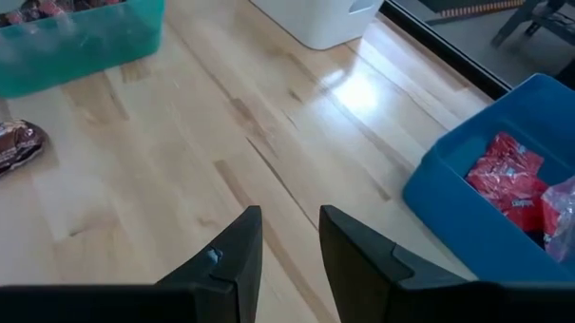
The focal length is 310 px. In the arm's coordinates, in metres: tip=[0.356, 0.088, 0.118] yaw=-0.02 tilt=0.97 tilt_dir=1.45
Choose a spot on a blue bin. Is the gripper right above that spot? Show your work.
Blue bin: pixel (499, 218)
Where the gripper would land: (257, 302)
Gap right in the picture ≈ 0.168 m
Gap up in the picture ≈ 0.050 m
Picture right, in the arm's axes = (cos(yaw), sin(yaw)) = (cos(-0.02), sin(-0.02)) = (1.000, -0.020)
Picture up, in the arm's axes = (-sin(yaw), cos(yaw)) = (0.020, 1.000)
Move = gap right · picture right + gap up · picture up = 0.168 · (1.000, -0.020) + 0.050 · (0.020, 1.000) = (0.169, 0.047) m
Target = tip + move = (0.356, 0.088) + (0.169, 0.047) = (0.525, 0.135) m
Length of the move = √(0.169² + 0.047²) = 0.175 m
Lined up (within 0.02 m)? 0.175 ≥ 0.02, so no
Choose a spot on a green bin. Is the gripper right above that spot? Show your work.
Green bin: pixel (62, 43)
Where the gripper would land: (257, 302)
Gap right in the picture ≈ -0.180 m
Gap up in the picture ≈ 0.193 m
Picture right, in the arm's axes = (cos(yaw), sin(yaw)) = (cos(-0.02), sin(-0.02)) = (1.000, -0.020)
Picture up, in the arm's axes = (-sin(yaw), cos(yaw)) = (0.020, 1.000)
Move = gap right · picture right + gap up · picture up = -0.180 · (1.000, -0.020) + 0.193 · (0.020, 1.000) = (-0.176, 0.197) m
Target = tip + move = (0.356, 0.088) + (-0.176, 0.197) = (0.180, 0.285) m
Length of the move = √((-0.176)² + 0.197²) = 0.264 m
Lined up (within 0.02 m)? 0.264 ≥ 0.02, so no
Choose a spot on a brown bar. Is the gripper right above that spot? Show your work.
Brown bar: pixel (1, 151)
Where the gripper would land: (257, 302)
Gap right in the picture ≈ -0.190 m
Gap up in the picture ≈ 0.088 m
Picture right, in the arm's axes = (cos(yaw), sin(yaw)) = (cos(-0.02), sin(-0.02)) = (1.000, -0.020)
Picture up, in the arm's axes = (-sin(yaw), cos(yaw)) = (0.020, 1.000)
Move = gap right · picture right + gap up · picture up = -0.190 · (1.000, -0.020) + 0.088 · (0.020, 1.000) = (-0.188, 0.092) m
Target = tip + move = (0.356, 0.088) + (-0.188, 0.092) = (0.168, 0.180) m
Length of the move = √((-0.188)² + 0.092²) = 0.209 m
Lined up (within 0.02 m)? 0.209 ≥ 0.02, so no
